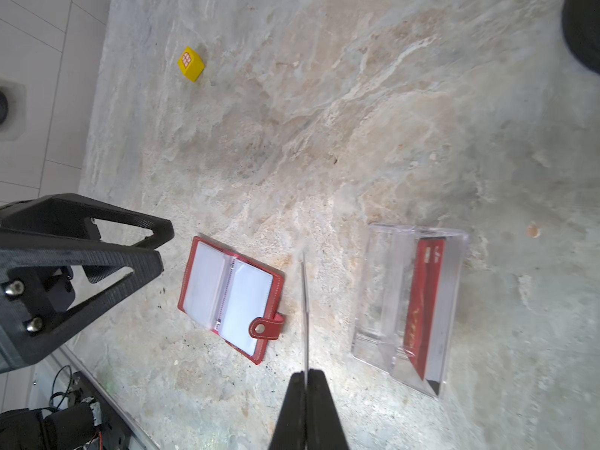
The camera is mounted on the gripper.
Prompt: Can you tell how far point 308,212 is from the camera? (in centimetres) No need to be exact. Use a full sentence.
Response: From where the picture was taken, point 308,212 is about 29 centimetres away.

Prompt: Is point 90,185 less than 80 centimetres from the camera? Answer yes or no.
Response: Yes.

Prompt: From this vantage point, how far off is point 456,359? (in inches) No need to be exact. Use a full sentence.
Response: The camera sees point 456,359 at a depth of 8 inches.

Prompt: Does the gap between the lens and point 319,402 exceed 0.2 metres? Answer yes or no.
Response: No.

